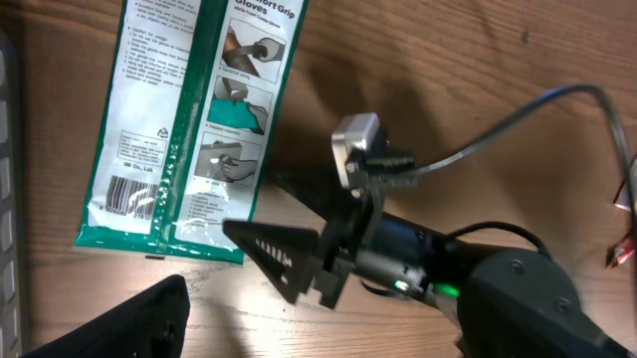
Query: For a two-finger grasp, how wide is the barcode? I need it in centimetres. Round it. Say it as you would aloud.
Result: four centimetres
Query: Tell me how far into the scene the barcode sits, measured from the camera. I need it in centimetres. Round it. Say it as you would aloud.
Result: twenty-seven centimetres
